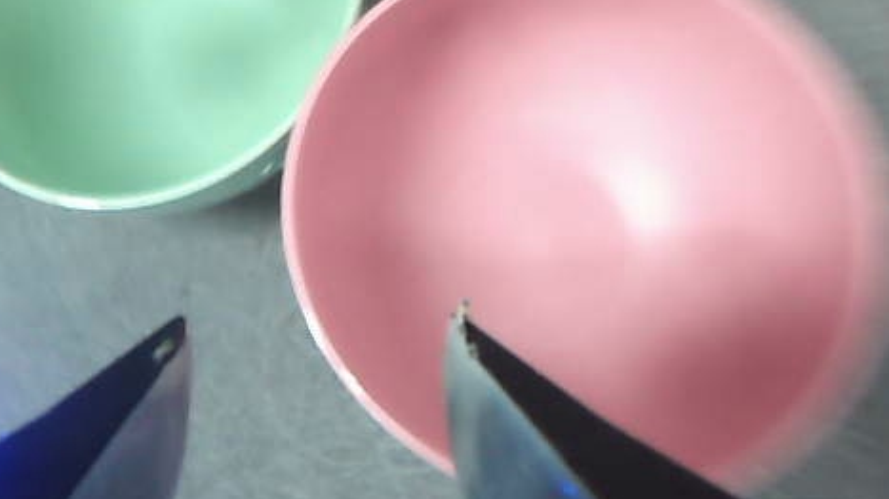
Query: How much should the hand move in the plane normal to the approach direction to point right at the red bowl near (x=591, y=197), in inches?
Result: 3.7 right / 1.6 down
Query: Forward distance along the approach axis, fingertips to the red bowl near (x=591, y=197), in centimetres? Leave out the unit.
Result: 15.4
